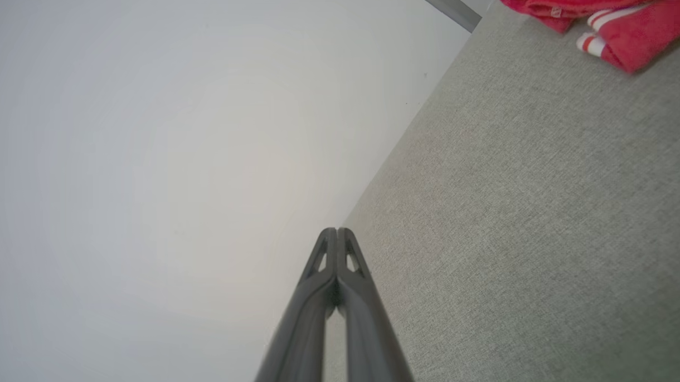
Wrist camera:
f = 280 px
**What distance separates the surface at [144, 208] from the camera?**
23.5 inches.

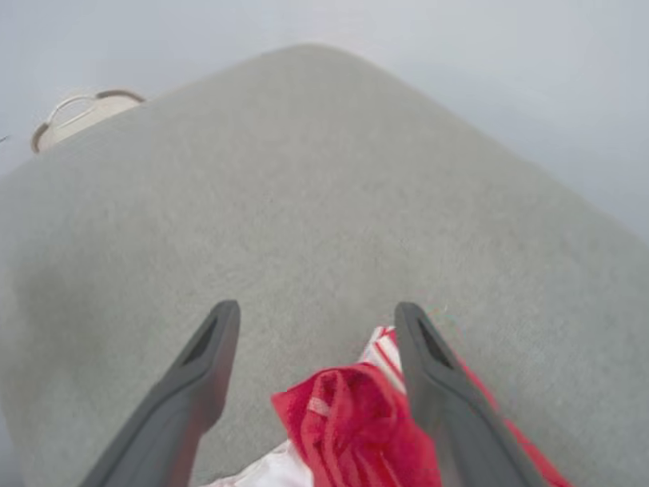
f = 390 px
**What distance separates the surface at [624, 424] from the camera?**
8.8 inches.

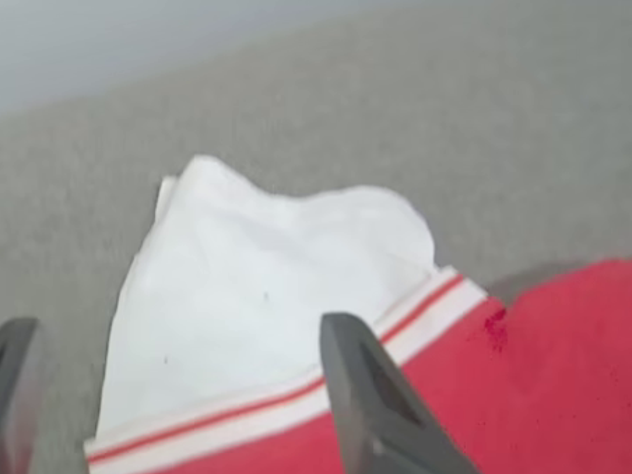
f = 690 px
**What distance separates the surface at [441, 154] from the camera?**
13.4 inches.

